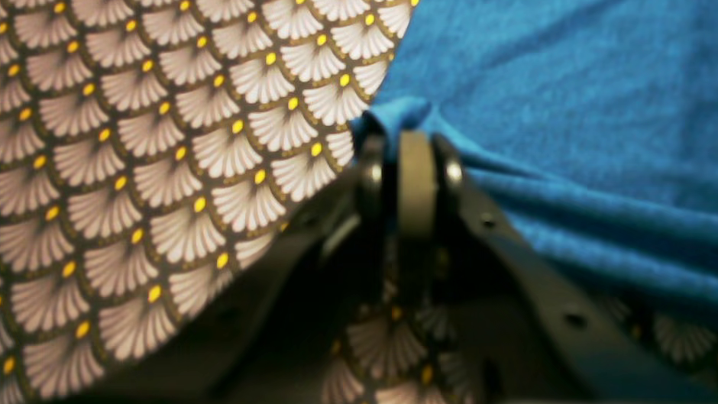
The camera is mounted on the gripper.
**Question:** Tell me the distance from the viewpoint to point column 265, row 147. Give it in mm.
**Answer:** 201 millimetres

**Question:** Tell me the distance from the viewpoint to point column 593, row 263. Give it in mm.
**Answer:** 154 millimetres

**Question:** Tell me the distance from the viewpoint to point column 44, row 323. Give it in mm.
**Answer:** 183 millimetres

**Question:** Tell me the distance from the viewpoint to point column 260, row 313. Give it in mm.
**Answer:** 64 millimetres

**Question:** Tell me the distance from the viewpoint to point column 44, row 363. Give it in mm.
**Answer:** 179 millimetres

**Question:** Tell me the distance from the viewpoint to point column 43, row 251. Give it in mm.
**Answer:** 192 millimetres

